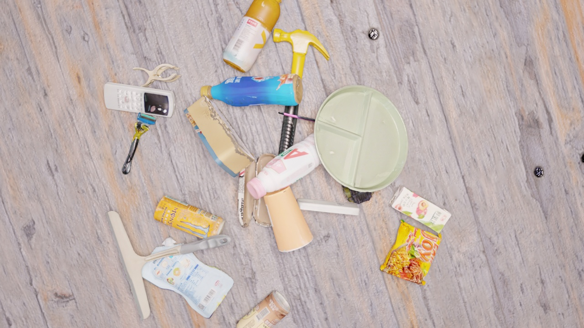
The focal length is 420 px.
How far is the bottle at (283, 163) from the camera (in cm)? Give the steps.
Opposite edges: (249, 192), (316, 149)
Physical size across the line of sight: about 16.5 cm
Size in pixels = sqrt((316 - 249)^2 + (192 - 149)^2) = 80 px
Distance = focal length * physical size / size in pixels = 420 * 16.5 / 80 = 86.6 cm
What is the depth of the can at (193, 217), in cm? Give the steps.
Opposite edges: (156, 205), (221, 231)
Physical size across the line of sight: about 15.1 cm
Size in pixels = sqrt((221 - 156)^2 + (231 - 205)^2) = 70 px
Distance = focal length * physical size / size in pixels = 420 * 15.1 / 70 = 90.6 cm
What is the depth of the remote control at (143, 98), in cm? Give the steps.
Opposite edges: (103, 94), (174, 105)
Physical size across the line of sight: about 15.5 cm
Size in pixels = sqrt((174 - 103)^2 + (105 - 94)^2) = 72 px
Distance = focal length * physical size / size in pixels = 420 * 15.5 / 72 = 90.4 cm
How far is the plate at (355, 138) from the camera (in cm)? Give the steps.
Opposite edges: (361, 85), (361, 192)
Physical size across the line of sight: about 22.6 cm
Size in pixels = 192 - 85 = 107 px
Distance = focal length * physical size / size in pixels = 420 * 22.6 / 107 = 88.7 cm
